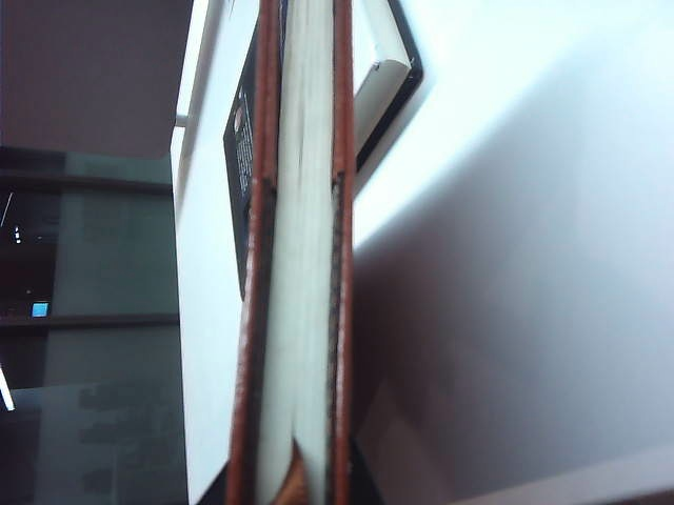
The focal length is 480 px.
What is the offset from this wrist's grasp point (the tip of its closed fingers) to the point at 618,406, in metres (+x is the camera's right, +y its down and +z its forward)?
(0.079, 0.002, 0.026)

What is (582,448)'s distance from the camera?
13.1 cm

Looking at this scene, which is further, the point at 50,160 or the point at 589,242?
the point at 50,160

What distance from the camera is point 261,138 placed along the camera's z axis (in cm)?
9.7

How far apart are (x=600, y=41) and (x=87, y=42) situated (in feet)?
2.42

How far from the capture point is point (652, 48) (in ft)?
0.38

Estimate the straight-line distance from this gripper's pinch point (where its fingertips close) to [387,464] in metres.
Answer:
0.14

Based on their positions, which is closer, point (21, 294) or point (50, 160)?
point (21, 294)

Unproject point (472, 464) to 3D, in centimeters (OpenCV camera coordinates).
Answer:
(4.6, 7.5, 17.0)

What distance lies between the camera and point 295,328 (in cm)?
8.5

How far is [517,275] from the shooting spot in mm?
153

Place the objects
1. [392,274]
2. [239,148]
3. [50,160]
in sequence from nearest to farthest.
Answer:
[392,274] → [239,148] → [50,160]

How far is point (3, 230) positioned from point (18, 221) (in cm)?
9.9

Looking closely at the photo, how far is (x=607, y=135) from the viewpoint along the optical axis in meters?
0.13

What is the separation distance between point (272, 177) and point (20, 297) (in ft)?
10.86

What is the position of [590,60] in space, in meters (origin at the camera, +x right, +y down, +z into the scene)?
(0.068, -0.052, 0.132)

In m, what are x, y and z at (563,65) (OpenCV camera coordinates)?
(0.064, -0.054, 0.139)

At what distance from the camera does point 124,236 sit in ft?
10.28

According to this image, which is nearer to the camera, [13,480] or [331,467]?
[331,467]

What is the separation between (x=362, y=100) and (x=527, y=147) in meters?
0.09

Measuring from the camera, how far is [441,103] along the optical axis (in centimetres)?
19.1

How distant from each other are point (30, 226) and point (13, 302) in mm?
500

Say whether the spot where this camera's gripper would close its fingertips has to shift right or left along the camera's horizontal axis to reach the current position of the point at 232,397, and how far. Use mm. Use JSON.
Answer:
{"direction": "left", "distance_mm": 105}

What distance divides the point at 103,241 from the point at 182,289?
100.16 inches

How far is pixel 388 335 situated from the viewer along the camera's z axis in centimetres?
22.3

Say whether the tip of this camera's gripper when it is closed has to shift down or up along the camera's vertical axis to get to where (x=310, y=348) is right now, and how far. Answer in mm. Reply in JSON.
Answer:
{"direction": "up", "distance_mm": 20}

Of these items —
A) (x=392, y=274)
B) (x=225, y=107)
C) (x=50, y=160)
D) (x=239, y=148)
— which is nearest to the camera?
(x=392, y=274)
